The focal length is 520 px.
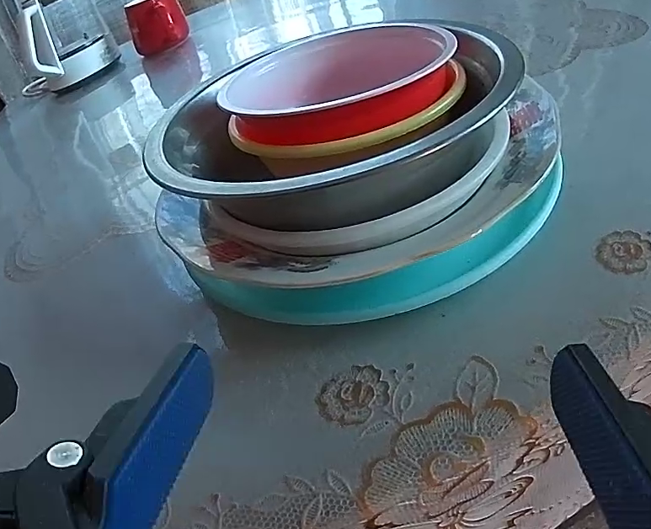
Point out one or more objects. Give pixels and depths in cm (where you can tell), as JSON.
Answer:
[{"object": "teal plate", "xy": [392, 289], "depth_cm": 18.5}, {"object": "yellow bowl", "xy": [357, 147]}, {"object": "floral plate", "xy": [525, 130], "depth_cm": 21.5}, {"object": "steel bowl", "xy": [339, 189], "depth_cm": 18.4}]

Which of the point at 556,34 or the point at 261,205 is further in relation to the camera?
the point at 556,34

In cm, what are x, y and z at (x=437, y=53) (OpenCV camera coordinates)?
(4.9, -9.4, 21.4)

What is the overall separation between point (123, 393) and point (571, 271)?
201 mm

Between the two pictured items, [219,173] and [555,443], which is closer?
[555,443]

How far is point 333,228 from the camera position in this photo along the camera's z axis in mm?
194

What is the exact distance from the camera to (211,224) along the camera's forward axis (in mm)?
236

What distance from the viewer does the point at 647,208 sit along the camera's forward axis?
0.679ft

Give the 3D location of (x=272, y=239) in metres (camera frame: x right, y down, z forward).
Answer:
(-0.021, -0.010, 0.205)

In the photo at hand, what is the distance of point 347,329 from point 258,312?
3.7 centimetres

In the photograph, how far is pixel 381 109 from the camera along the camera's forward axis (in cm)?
19.4

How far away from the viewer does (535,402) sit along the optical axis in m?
0.161

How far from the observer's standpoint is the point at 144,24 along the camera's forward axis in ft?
2.199

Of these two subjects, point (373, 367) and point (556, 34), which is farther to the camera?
point (556, 34)

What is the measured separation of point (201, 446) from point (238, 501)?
0.098 ft

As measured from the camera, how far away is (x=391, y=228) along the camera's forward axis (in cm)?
18.8

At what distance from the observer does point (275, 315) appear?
0.206 meters

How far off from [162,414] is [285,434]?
0.320ft
